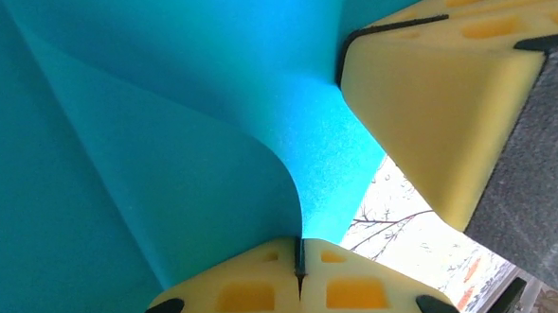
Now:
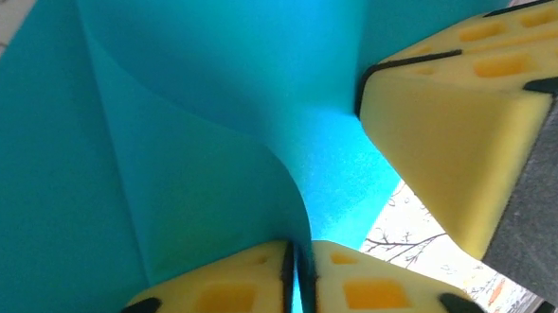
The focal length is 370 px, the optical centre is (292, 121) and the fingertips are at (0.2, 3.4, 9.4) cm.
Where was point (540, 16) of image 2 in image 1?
out of view
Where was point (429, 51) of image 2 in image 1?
[414, 16]
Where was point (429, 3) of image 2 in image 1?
out of view
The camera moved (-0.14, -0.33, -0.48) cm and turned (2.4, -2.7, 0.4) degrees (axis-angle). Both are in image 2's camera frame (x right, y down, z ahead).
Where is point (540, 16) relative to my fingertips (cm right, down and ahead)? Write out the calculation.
Same point in image 1: out of view, so can't triangulate
Depth ~ 8.5 cm
Right of the camera = (x - centre x) * depth / focal length = (540 - 292) * 8.5 / 370 = 5.7 cm
Down from the camera = (y - centre y) * depth / focal length = (16 - 121) * 8.5 / 370 = -2.4 cm
From the fingertips = (right, down, depth) - fingertips = (5.7, -2.4, 8.5) - (0.2, 3.4, 9.4) = (5.5, -5.8, -0.9) cm
Between the fingers? no
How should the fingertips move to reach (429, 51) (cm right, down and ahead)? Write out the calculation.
Same point in image 1: (414, 16)
Lens distortion: small
With the camera's turn undone = (414, 16) rotated by (-2.4, 2.7, -0.4) degrees = (431, 30)
Parallax in y = 30 - 51 = -21 px
Pixels from centre = 30 - 121 = -91 px
Depth = (focal length * move down - pixels from centre * move ahead) / parallax = (370 * (-0.33) - (-91) * (-0.48)) / (-21) = (-122.1 - 43.68) / (-21) = -165.78 / (-21) = 7.9 cm
Right of the camera = (x - centre x) * depth / focal length = (429 - 292) * 7.9 / 370 = 2.9 cm
Down from the camera = (y - centre y) * depth / focal length = (51 - 121) * 7.9 / 370 = -1.5 cm
From the fingertips = (right, down, depth) - fingertips = (2.9, -1.5, 7.9) - (0.2, 3.4, 9.4) = (2.7, -4.9, -1.5) cm
Between the fingers? no
